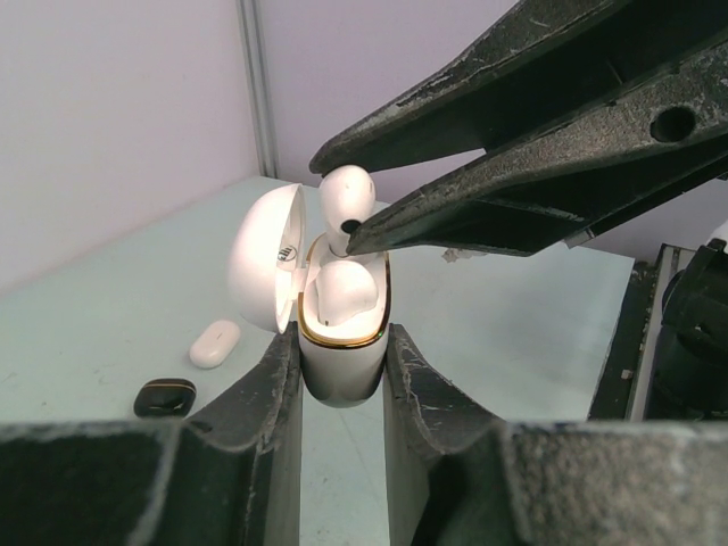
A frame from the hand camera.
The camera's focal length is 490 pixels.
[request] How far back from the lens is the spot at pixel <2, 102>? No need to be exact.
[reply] Maybe 59 cm.
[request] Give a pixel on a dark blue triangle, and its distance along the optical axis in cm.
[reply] This photo doesn't show any dark blue triangle.
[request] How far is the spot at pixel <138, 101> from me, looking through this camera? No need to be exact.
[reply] Roughly 74 cm.
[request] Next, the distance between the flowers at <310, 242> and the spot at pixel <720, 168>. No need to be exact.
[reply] I can't tell, because I don't see any flowers.
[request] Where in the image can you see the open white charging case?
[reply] <342, 347>
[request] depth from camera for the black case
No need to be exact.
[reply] Around 45 cm.
